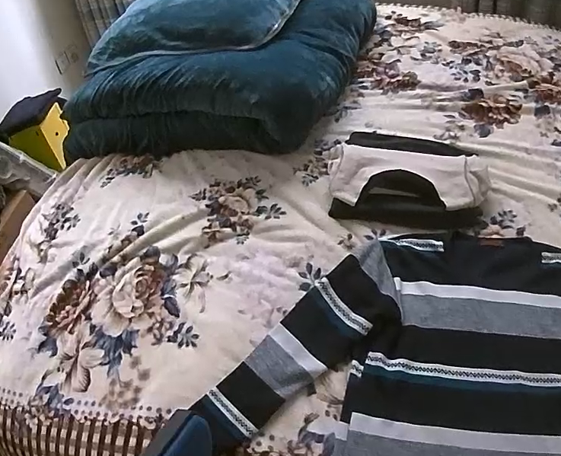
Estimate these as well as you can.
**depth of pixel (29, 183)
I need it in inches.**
That's 69 inches.

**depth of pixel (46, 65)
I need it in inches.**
That's 82 inches.

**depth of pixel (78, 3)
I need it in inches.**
That's 79 inches.

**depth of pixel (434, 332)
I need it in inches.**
That's 29 inches.

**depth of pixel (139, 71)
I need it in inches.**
That's 46 inches.

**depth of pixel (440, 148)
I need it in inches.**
That's 39 inches.

